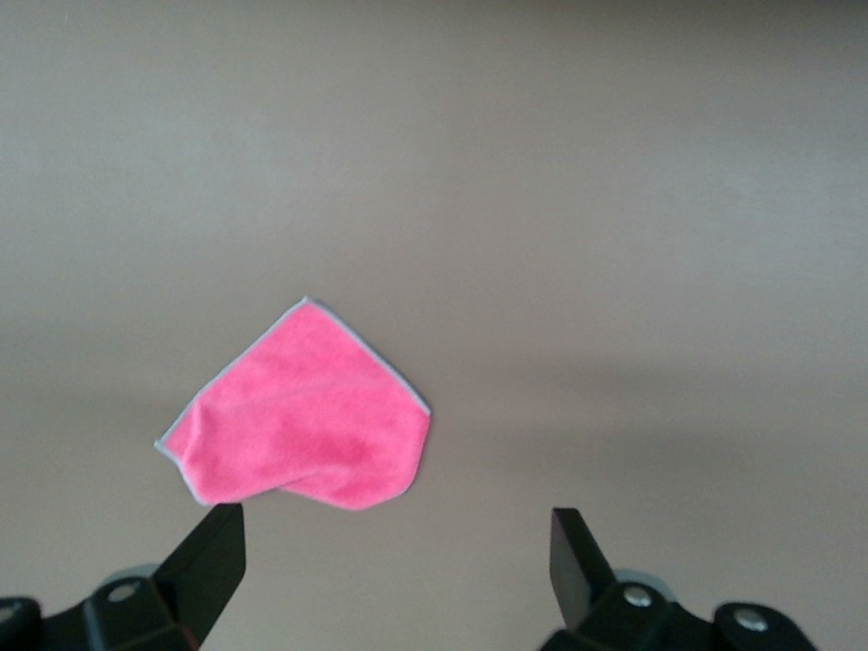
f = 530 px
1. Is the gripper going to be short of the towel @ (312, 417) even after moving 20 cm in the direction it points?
Yes.
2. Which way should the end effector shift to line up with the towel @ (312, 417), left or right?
That's left.
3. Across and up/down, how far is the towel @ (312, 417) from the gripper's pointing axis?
Shift 11.6 cm to the left and 7.8 cm down.
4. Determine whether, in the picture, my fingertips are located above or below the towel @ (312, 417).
In the picture, the fingertips are below the towel @ (312, 417).
